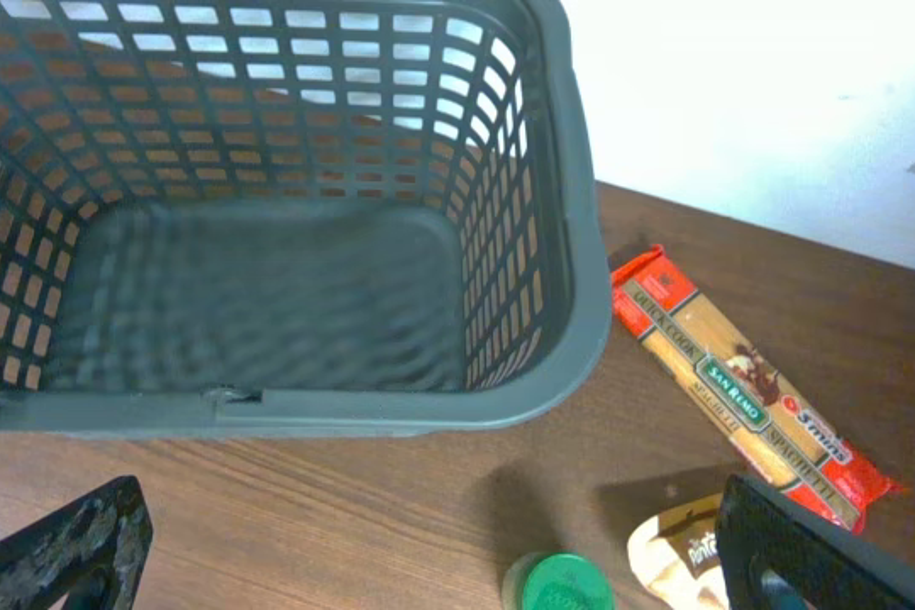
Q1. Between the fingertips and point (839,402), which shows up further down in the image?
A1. The fingertips

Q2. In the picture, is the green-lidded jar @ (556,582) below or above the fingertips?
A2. Below

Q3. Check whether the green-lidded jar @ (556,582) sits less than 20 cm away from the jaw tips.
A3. No

